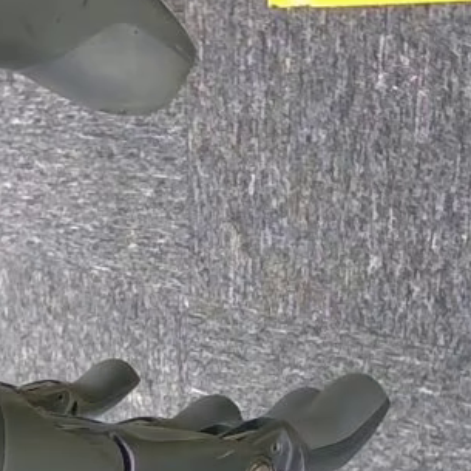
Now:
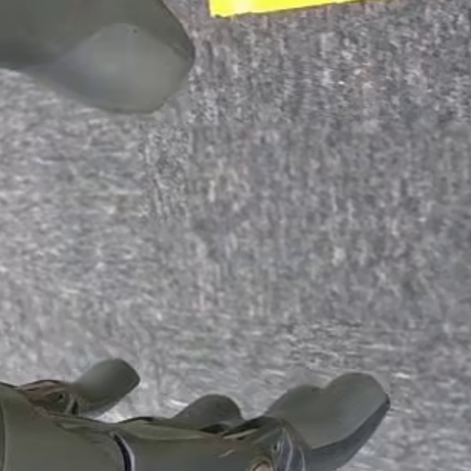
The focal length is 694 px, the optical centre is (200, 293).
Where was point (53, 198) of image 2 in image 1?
[91, 174]
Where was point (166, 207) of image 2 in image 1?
[203, 195]
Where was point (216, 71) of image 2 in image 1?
[268, 63]
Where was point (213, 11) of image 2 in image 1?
[271, 1]
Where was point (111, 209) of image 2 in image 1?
[149, 191]
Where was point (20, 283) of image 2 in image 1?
[52, 255]
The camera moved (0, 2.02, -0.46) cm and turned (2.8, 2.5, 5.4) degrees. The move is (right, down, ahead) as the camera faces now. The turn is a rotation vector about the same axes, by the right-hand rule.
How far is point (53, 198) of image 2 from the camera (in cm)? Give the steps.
Match in image 1: (91, 174)
Lens distortion: small
Corrected for the turn = (91, 174) rotated by (-2.8, -2.5, -5.4) degrees = (51, 220)
Parallax in y = 220 - 198 = 22 px
Pixels from centre = 220 - 293 = -73 px
Depth = (focal length * move down - pixels from centre * move ahead) / parallax = (694 * 2.02 - (-73) * (-0.46)) / 22 = (1401.88 - 33.58) / 22 = 1368.3 / 22 = 62.2 cm
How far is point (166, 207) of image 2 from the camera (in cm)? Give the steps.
Match in image 1: (203, 195)
Lens distortion: small
Corrected for the turn = (203, 195) rotated by (-2.8, -2.5, -5.4) degrees = (165, 231)
Parallax in y = 231 - 207 = 24 px
Pixels from centre = 231 - 293 = -62 px
Depth = (focal length * move down - pixels from centre * move ahead) / parallax = (694 * 2.02 - (-62) * (-0.46)) / 24 = (1401.88 - 28.52) / 24 = 1373.36 / 24 = 57.2 cm
